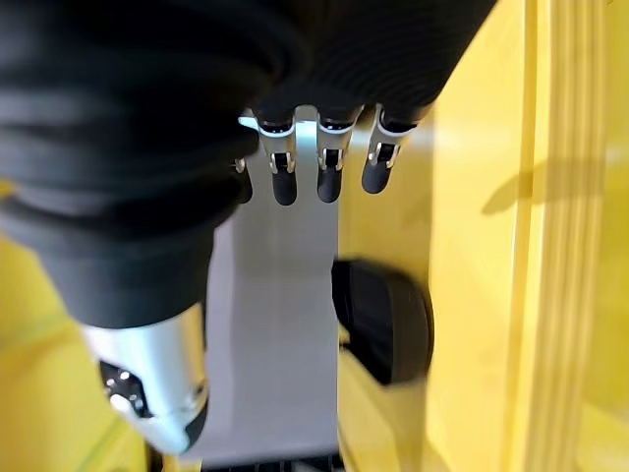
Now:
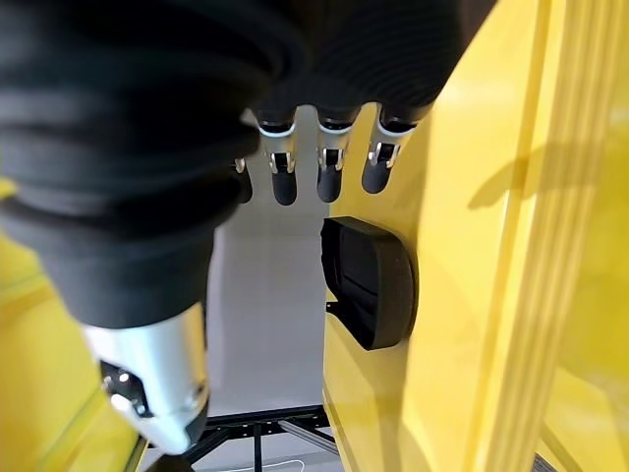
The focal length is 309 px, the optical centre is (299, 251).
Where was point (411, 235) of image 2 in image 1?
[421, 273]
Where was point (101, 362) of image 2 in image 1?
on the gripper
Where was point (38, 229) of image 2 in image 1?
on the gripper
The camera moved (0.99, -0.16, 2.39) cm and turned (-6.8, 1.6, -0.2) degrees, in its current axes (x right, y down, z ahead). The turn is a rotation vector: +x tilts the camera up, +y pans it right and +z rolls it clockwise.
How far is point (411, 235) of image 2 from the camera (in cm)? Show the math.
In image 1: (421, 273)
Lens distortion: small
With the camera's turn undone = (421, 273) rotated by (6.8, -1.6, 0.2) degrees = (411, 237)
Disparity in y = 237 - 235 = 2 px, too small to triangulate
Depth by eye: about 32.3 cm
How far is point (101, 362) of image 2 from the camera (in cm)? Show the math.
In image 1: it moves with the camera, so can't triangulate
Depth by eye: about 7.0 cm
